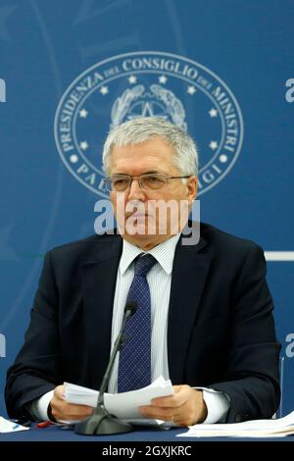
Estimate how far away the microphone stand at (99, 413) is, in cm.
413.5
